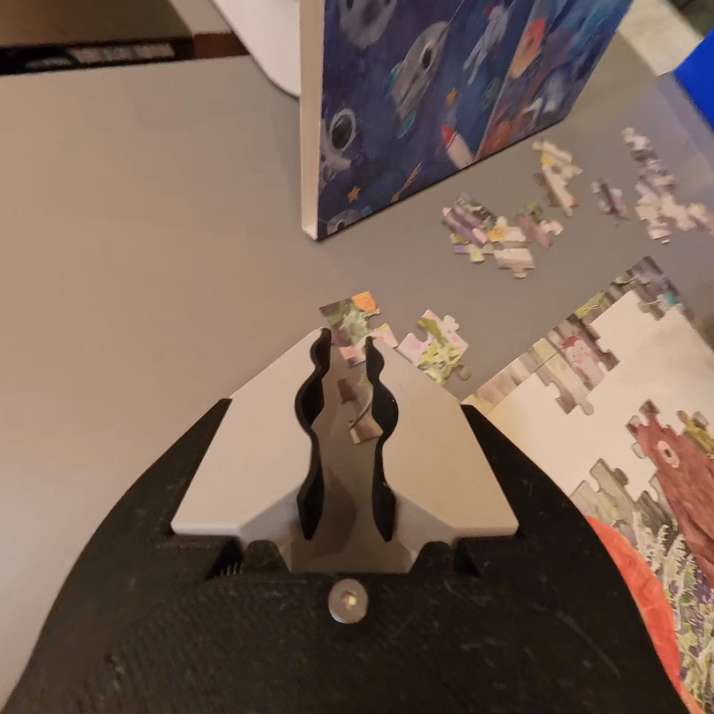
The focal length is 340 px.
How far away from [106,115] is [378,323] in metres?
0.171

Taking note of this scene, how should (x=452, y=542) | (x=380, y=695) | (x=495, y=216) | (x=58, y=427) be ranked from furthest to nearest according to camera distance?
(x=495, y=216) → (x=58, y=427) → (x=452, y=542) → (x=380, y=695)

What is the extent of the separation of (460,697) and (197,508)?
53mm

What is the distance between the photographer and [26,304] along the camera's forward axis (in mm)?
132

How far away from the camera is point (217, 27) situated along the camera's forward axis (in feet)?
0.726

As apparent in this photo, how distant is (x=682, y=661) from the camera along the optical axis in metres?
0.166

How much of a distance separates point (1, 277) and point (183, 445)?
4.82 inches

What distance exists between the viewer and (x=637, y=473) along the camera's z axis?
0.202 meters

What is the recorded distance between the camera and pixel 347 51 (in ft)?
0.418

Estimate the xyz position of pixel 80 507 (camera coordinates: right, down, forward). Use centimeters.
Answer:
(-9.7, 5.3, 11.5)

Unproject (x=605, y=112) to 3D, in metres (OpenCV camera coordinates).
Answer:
(0.251, -0.246, 0.355)

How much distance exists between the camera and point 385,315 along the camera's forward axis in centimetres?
18.5

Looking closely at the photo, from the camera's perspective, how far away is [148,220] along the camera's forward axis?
16.1 cm

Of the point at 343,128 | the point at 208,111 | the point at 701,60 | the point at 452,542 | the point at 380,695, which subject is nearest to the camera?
the point at 380,695

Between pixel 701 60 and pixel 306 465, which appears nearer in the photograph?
pixel 306 465

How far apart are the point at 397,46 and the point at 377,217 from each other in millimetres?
78

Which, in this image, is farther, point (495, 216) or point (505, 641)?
point (495, 216)

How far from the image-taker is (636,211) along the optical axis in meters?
0.308

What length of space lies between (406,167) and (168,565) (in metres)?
0.212

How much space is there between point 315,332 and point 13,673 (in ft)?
0.455

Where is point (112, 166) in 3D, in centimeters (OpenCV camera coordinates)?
(-11.7, -9.0, 16.4)

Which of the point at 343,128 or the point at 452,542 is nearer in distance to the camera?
the point at 452,542

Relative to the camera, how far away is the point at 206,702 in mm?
39
